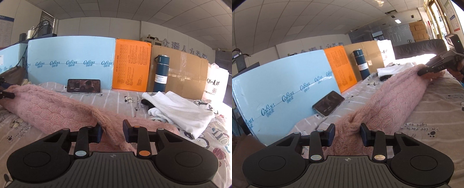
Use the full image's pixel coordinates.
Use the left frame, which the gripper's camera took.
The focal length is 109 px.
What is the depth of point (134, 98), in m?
0.403
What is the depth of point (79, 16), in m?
3.188
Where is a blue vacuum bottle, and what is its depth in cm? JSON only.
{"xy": [160, 73], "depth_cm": 48.5}
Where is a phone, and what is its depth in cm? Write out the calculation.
Position in the image: (83, 85)
Edges: (67, 85), (100, 86)
Size in pixels = sqrt((100 - 67)^2 + (86 - 85)^2) = 33 px
Actual size: about 15.9 cm
Depth = focal length * actual size / size in pixels = 109 * 15.9 / 33 = 52.5 cm
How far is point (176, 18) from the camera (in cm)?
232.0
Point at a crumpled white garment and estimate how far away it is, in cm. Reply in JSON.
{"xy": [178, 110], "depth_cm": 31.2}
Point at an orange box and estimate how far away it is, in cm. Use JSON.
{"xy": [131, 66], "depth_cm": 55.9}
